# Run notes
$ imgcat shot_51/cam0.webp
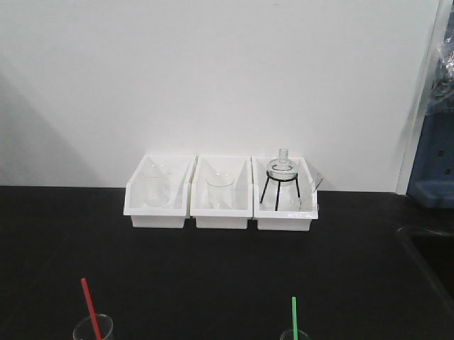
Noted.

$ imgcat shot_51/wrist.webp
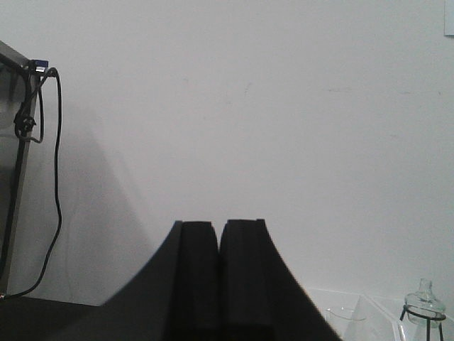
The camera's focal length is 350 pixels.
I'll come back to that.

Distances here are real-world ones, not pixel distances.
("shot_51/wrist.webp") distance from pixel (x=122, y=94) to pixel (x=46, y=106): 20.3cm
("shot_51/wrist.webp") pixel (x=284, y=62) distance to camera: 93.9cm
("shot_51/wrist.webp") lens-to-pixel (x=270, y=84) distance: 93.5cm
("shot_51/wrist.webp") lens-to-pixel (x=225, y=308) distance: 7.5cm
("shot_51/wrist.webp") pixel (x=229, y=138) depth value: 92.6cm
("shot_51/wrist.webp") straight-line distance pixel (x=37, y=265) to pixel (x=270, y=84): 76.4cm
